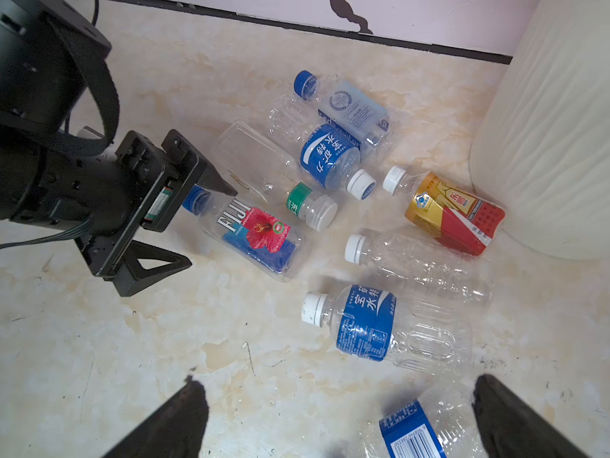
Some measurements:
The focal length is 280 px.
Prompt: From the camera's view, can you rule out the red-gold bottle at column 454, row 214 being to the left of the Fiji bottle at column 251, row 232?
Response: yes

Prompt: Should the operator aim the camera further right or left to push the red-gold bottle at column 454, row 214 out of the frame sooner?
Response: left

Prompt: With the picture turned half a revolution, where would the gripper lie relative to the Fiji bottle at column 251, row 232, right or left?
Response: left

